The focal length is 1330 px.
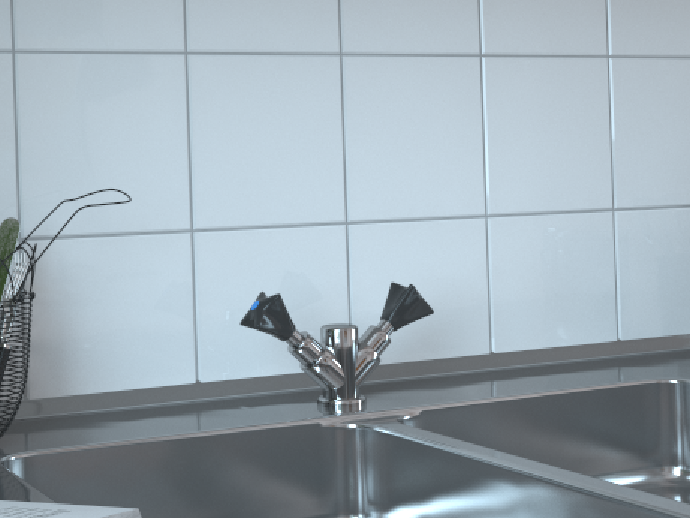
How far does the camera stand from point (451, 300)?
1550mm

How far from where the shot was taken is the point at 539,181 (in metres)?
1.61

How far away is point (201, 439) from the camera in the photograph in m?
1.21

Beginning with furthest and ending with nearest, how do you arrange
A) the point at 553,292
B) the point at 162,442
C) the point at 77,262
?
the point at 553,292, the point at 77,262, the point at 162,442

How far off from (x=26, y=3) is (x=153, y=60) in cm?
15

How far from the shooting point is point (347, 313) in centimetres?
148

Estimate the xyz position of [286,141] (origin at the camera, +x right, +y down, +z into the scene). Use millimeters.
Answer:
(-63, -127, 1436)

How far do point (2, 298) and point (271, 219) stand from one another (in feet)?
1.12

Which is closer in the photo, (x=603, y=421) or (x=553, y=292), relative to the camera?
(x=603, y=421)

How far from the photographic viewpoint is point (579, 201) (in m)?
1.64

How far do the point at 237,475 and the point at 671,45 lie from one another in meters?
0.83

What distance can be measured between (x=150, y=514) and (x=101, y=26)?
490 millimetres

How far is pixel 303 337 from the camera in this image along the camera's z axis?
4.32ft

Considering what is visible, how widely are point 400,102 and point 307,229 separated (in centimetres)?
19

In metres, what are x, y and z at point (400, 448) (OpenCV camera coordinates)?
(0.05, 0.17, 1.23)

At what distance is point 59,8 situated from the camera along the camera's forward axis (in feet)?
4.27

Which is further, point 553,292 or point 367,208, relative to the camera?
point 553,292

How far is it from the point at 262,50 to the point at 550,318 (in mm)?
486

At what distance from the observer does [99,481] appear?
1162mm

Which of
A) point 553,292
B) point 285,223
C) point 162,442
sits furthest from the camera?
point 553,292

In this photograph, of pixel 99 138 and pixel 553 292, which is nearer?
pixel 99 138

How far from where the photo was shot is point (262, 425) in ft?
4.07

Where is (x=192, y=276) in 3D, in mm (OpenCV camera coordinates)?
(-160, 18, 1388)
